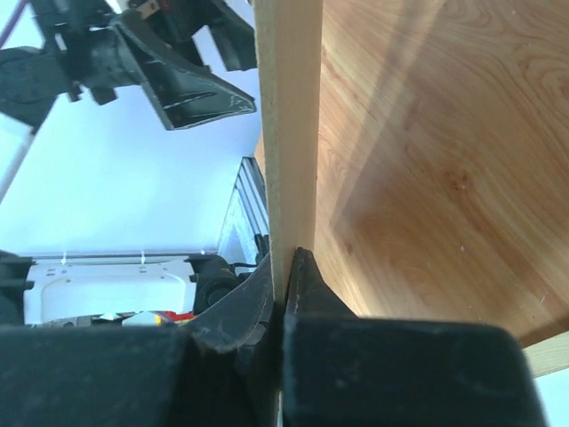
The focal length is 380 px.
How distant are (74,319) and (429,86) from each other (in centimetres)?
48.5

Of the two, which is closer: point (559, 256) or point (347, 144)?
point (559, 256)

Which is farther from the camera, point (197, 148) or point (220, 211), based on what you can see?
point (220, 211)

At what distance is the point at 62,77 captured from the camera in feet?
1.181

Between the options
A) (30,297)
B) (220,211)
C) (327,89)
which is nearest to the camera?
(30,297)

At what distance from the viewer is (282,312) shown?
0.304ft

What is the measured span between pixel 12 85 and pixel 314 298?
0.389 metres

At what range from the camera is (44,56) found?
35.1 centimetres

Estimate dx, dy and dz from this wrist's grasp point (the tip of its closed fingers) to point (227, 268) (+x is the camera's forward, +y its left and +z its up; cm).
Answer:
(42.2, 8.5, -6.4)

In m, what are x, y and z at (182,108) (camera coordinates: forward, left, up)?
(0.341, 0.090, 0.093)

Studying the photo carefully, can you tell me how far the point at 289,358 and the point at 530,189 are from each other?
288mm

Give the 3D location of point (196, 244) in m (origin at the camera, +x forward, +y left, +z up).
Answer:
(0.939, 0.212, -0.075)

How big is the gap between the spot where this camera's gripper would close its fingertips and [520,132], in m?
0.222

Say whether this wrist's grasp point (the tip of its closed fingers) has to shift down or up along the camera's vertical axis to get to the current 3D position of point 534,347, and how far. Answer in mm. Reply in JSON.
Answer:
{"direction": "down", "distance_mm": 64}

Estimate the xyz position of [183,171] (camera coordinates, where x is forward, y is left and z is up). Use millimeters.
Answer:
(789, 205, 86)

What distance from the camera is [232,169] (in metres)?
0.822

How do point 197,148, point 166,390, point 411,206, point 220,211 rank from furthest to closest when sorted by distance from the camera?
point 220,211 → point 197,148 → point 411,206 → point 166,390

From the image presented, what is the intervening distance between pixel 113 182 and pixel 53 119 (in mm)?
157

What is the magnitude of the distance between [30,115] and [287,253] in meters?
0.365

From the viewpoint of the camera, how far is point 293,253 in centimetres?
12.9

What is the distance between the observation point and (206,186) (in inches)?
32.77

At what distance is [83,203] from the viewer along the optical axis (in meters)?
0.768

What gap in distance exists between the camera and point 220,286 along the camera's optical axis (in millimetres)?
540

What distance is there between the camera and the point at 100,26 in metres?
0.366

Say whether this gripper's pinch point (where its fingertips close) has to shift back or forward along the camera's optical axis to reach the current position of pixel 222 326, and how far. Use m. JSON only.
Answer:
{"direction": "back", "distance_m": 0.073}

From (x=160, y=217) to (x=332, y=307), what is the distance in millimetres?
814

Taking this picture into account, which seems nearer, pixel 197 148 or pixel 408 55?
pixel 408 55
